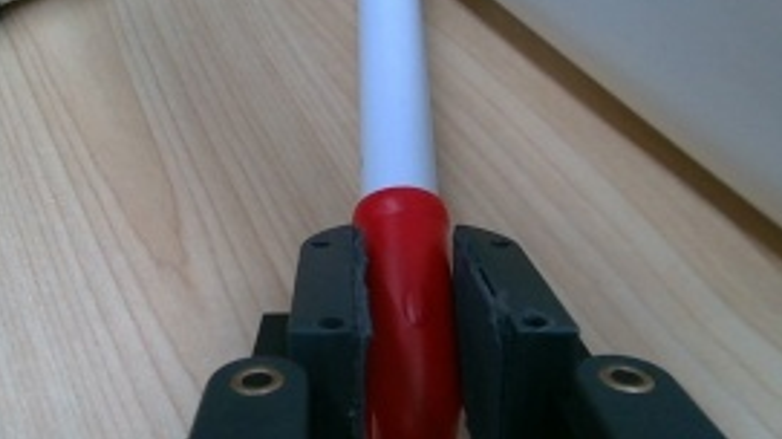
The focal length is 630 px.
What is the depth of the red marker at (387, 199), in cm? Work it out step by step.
Real size ≈ 1.2 cm
Edge pixels: (360, 201), (435, 197)
Size in the image = √((435 - 360)² + (201 - 197)²) = 75 px
Depth = focal length × real size / size in the image = 630 × 1.2 / 75 = 10.1 cm
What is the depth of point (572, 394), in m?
0.068
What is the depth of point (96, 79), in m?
0.147
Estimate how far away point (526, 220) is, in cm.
13.2
